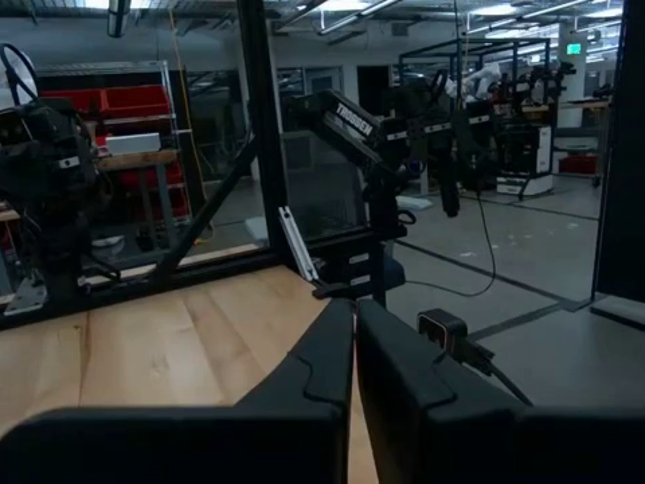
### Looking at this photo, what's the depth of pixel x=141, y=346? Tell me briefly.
Approximately 0.54 meters.

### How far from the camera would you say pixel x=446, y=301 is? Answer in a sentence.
It's about 2.45 meters away.

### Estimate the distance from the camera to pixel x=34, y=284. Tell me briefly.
0.71 meters or so.

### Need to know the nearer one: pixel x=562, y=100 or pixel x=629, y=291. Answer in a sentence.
The nearer one is pixel x=629, y=291.

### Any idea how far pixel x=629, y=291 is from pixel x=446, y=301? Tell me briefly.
About 0.88 meters, straight-line.

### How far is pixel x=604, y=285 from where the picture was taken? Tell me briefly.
About 2.21 meters from the camera.

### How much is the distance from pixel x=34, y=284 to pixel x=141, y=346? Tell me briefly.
0.30 meters or so.

